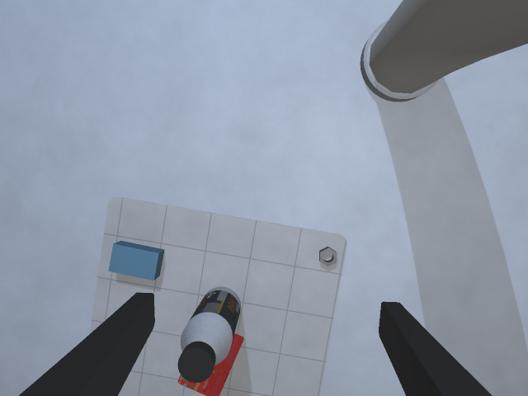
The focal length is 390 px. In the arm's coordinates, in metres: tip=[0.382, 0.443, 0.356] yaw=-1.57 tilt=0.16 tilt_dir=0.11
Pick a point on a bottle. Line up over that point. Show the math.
Bottle: pixel (209, 334)
Spot straight below the gripper: (274, 215)
Gap right in the picture ≈ -0.055 m
Gap up in the picture ≈ -0.096 m
Picture right, in the arm's axes = (cos(yaw), sin(yaw)) = (cos(-1.57), sin(-1.57)) = (0.001, -1.000)
Picture up, in the arm's axes = (-sin(yaw), cos(yaw)) = (1.000, 0.001)
Move = gap right · picture right + gap up · picture up = -0.055 · (0.001, -1.000) + (-0.096) · (1.000, 0.001) = (-0.096, 0.055) m
New position = tip + move = (0.382, 0.443) + (-0.096, 0.055) = (0.286, 0.498) m
Distance to move = √((-0.096)² + 0.055²) = 0.111 m
Lined up to begin with (within 0.02 m)? 0.111 ≥ 0.02, so no
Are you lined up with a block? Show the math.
Block: pixel (136, 260)
Spot straight below the gripper: (274, 215)
Gap right in the picture ≈ -0.158 m
Gap up in the picture ≈ -0.055 m
Picture right, in the arm's axes = (cos(yaw), sin(yaw)) = (cos(-1.57), sin(-1.57)) = (0.001, -1.000)
Picture up, in the arm's axes = (-sin(yaw), cos(yaw)) = (1.000, 0.001)
Move = gap right · picture right + gap up · picture up = -0.158 · (0.001, -1.000) + (-0.055) · (1.000, 0.001) = (-0.055, 0.158) m
New position = tip + move = (0.382, 0.443) + (-0.055, 0.158) = (0.327, 0.601) m
Distance to move = √((-0.055)² + 0.158²) = 0.167 m
Lined up (within 0.02 m)? 0.167 ≥ 0.02, so no
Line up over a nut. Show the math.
Nut: pixel (332, 260)
Spot straight below the gripper: (274, 215)
Gap right in the picture ≈ 0.068 m
Gap up in the picture ≈ -0.049 m
Picture right, in the arm's axes = (cos(yaw), sin(yaw)) = (cos(-1.57), sin(-1.57)) = (0.001, -1.000)
Picture up, in the arm's axes = (-sin(yaw), cos(yaw)) = (1.000, 0.001)
Move = gap right · picture right + gap up · picture up = 0.068 · (0.001, -1.000) + (-0.049) · (1.000, 0.001) = (-0.049, -0.068) m
New position = tip + move = (0.382, 0.443) + (-0.049, -0.068) = (0.333, 0.375) m
Distance to move = √((-0.049)² + (-0.068)²) = 0.084 m
Lined up to begin with (within 0.02 m)? 0.084 ≥ 0.02, so no
